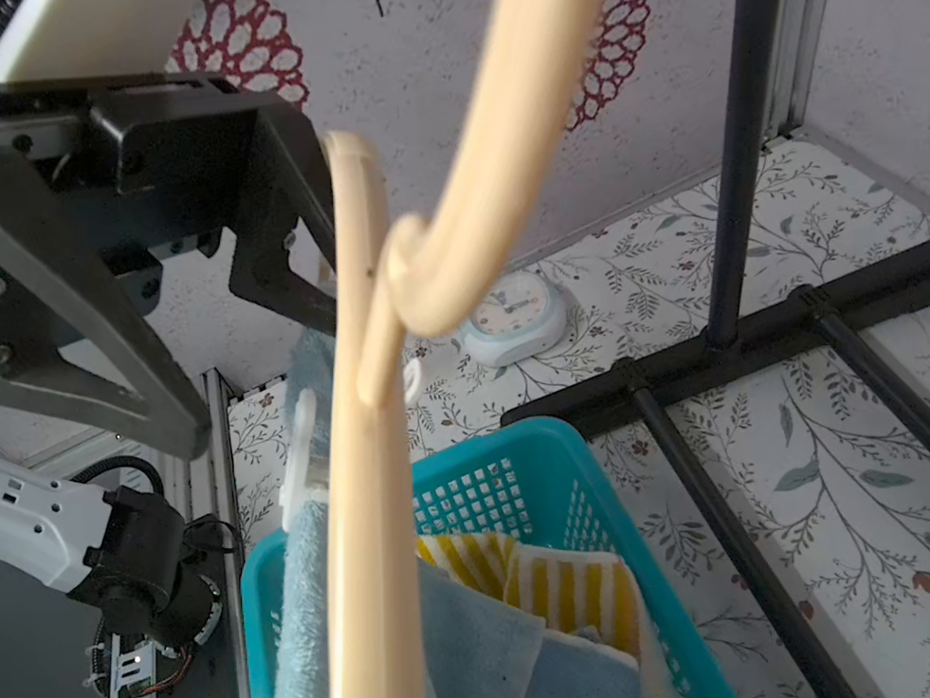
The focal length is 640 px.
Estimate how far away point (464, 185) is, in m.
0.063
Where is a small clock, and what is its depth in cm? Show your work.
Position in the image: (514, 326)
Edge pixels: (486, 364), (549, 284)
Apparent size = √((549 - 486)² + (364 - 284)²) = 102 px
Actual size ≈ 10.2 cm
Distance = focal length · actual size / apparent size = 640 · 10.2 / 102 = 64.0 cm
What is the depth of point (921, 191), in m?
0.619
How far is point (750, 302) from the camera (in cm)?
59.7
